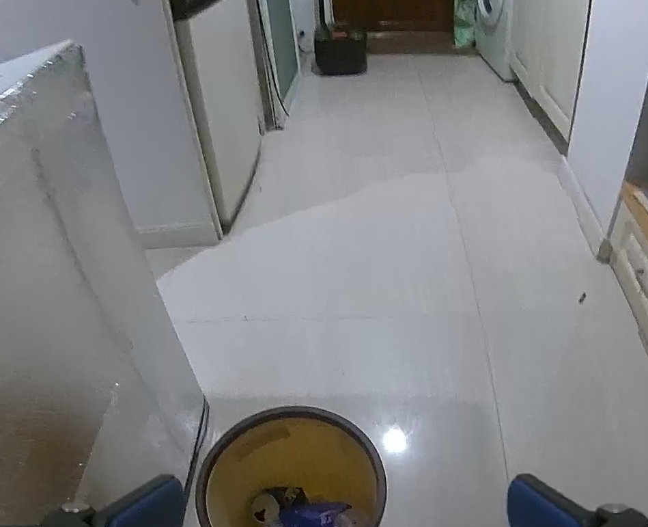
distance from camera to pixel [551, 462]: 0.830 m
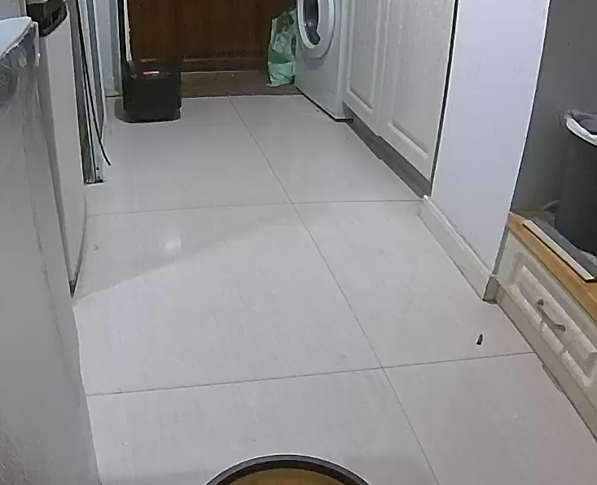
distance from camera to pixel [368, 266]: 1.628 m
